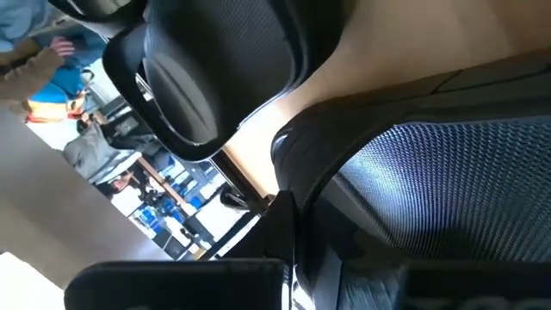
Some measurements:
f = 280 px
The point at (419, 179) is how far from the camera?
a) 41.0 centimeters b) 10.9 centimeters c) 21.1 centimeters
b) 10.9 centimeters
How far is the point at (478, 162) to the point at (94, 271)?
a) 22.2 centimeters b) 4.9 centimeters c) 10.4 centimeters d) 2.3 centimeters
c) 10.4 centimeters
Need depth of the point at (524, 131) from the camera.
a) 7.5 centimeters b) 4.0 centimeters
a) 7.5 centimeters
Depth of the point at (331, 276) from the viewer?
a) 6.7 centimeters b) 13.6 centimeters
a) 6.7 centimeters
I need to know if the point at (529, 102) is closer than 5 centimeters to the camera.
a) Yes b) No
b) No
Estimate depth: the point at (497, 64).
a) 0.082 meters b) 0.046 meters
a) 0.082 meters
